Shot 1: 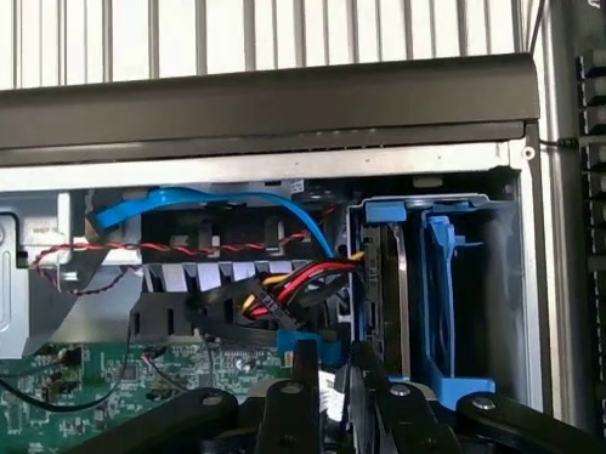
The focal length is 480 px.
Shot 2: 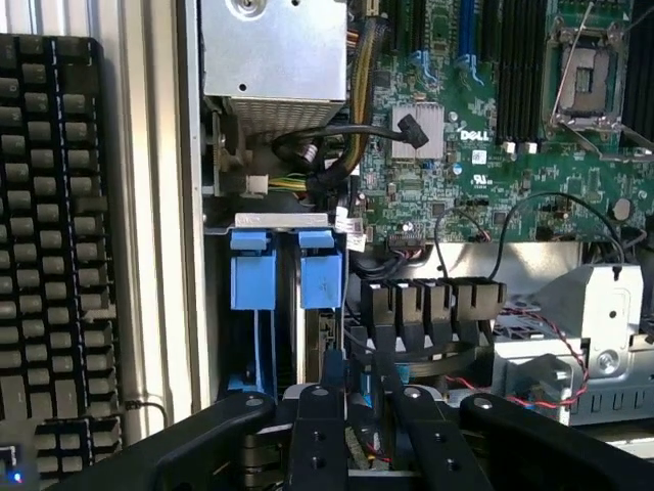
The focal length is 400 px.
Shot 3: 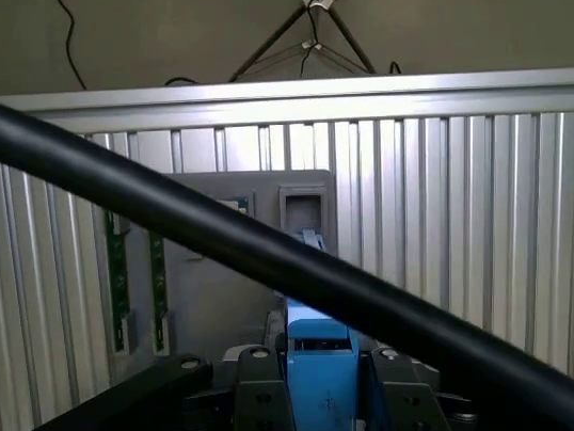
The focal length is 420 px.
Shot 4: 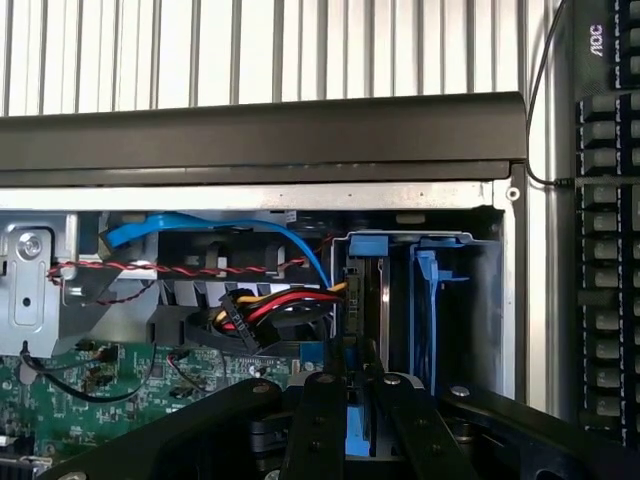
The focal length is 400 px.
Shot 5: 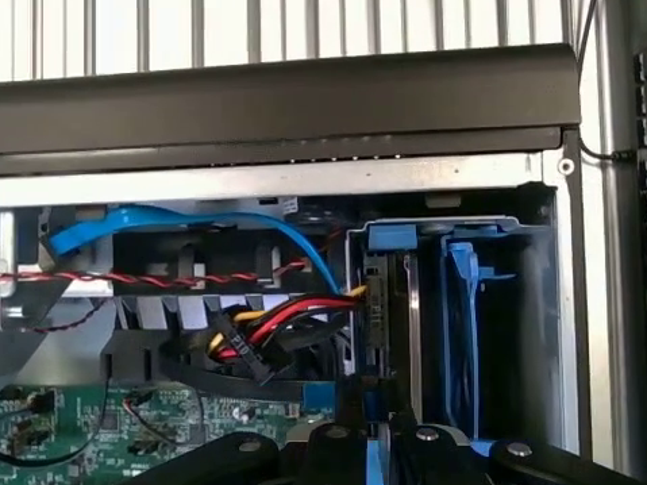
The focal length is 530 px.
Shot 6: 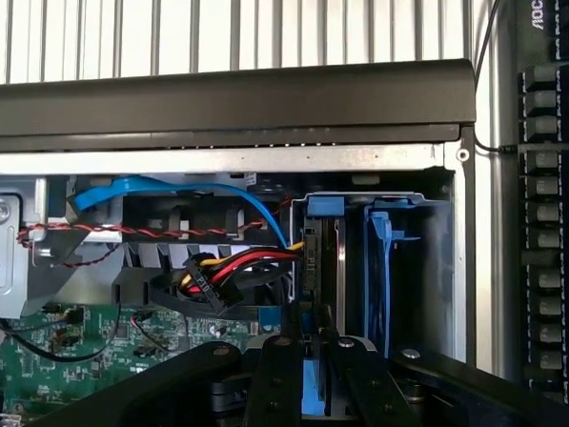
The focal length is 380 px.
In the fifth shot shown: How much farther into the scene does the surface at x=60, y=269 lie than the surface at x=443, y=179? 5.7 centimetres
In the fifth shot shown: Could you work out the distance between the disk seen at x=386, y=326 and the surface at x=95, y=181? 11.3 centimetres
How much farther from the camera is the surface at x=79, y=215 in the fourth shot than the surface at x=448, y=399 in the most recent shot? 9.3 centimetres
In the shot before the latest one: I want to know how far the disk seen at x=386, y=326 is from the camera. 18.7 centimetres
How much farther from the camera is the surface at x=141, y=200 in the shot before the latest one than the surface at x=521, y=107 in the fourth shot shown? 3.5 centimetres
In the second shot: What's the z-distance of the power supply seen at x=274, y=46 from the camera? 17.3 centimetres
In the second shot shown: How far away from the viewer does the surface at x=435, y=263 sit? 36.6 centimetres
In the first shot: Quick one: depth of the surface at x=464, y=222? 23.9 centimetres
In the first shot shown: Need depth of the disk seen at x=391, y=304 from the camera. 20.6 centimetres
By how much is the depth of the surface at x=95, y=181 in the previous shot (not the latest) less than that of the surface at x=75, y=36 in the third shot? 98.0 centimetres
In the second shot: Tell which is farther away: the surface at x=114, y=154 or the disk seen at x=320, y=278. The surface at x=114, y=154
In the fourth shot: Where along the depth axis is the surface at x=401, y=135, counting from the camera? 15.4 centimetres
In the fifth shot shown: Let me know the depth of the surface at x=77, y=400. 34.3 centimetres
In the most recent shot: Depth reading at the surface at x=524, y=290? 28.4 centimetres
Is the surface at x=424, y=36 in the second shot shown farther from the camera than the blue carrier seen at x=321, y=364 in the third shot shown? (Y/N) Y
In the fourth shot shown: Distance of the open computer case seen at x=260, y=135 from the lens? 16.3 centimetres
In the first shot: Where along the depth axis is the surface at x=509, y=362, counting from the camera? 20.7 centimetres
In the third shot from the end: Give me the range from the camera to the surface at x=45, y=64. 39.1 centimetres
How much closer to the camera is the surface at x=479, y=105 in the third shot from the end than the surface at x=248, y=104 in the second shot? 3.7 centimetres
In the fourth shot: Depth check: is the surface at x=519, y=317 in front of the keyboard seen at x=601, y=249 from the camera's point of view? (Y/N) Y
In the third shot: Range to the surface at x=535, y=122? 37.3 centimetres
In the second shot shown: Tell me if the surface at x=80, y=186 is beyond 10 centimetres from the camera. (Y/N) Y
